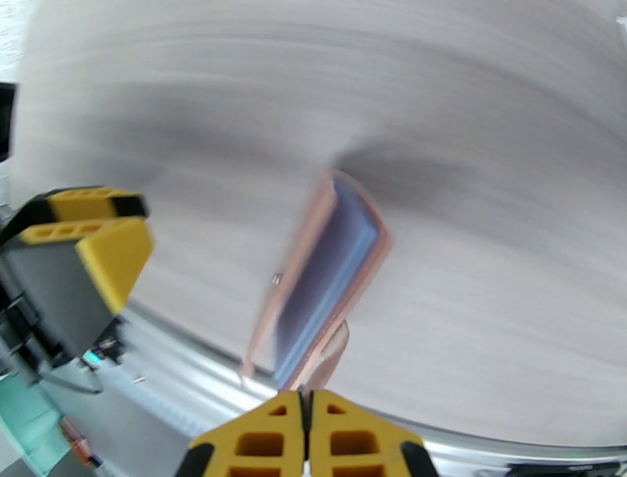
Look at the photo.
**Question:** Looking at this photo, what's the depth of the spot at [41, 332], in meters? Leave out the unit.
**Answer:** 0.110

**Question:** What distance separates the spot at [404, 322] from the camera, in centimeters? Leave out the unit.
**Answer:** 19.4

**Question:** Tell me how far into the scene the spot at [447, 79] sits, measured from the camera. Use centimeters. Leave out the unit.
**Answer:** 15.0

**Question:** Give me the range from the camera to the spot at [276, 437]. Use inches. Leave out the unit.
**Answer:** 2.7

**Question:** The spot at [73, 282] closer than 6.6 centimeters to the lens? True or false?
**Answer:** False

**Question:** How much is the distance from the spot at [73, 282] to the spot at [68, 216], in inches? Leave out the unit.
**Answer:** 2.8

